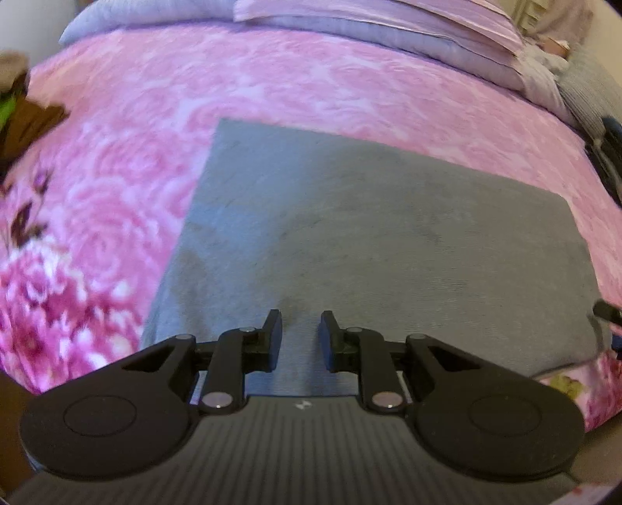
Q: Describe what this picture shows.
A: A black two-jaw gripper faces a grey cloth spread flat on a bed with a pink floral cover, with pillows at the far end and some clothes at the sides.
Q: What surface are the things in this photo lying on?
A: A bed with a pink floral cover
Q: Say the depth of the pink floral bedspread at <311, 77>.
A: 0.41 meters
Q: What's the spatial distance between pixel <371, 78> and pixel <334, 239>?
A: 0.39 meters
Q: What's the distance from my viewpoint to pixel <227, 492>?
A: 0.03 meters
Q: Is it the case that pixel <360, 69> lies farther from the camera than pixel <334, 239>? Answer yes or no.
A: yes
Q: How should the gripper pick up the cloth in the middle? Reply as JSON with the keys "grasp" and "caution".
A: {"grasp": "pinch a corner or edge between the jaws and lift slowly", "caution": "avoid catching the fabric underneath"}
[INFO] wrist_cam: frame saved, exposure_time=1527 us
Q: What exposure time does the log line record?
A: The log line records an exposure time of 1527 us.
